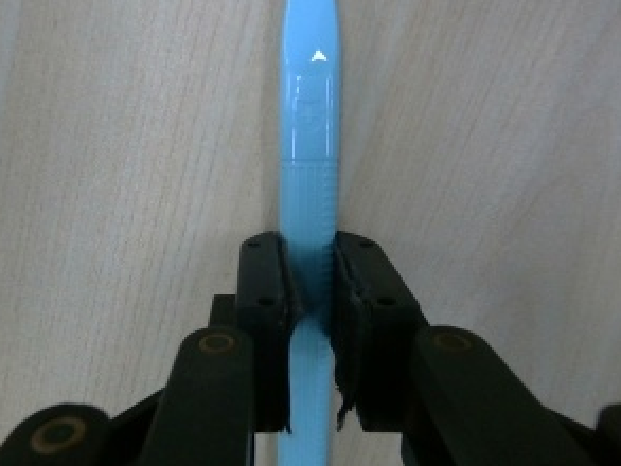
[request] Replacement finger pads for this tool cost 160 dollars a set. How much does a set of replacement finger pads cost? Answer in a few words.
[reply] 160 dollars
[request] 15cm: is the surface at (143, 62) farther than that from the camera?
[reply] No.
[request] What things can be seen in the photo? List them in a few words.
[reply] A long light blue object, black gripper jaws, a pale wood-grain surface
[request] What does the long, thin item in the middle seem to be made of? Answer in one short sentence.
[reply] It seems to be made of smooth, shiny plastic.
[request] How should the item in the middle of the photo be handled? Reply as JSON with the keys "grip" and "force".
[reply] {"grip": "hold it by the ridged section, across its narrow width", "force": "gentle but firm enough that it doesn't slip or twist"}
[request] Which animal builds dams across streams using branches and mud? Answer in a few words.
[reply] The beaver
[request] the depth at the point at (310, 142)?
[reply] 8.8cm.
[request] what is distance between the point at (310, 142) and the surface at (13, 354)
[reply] 9.5cm.
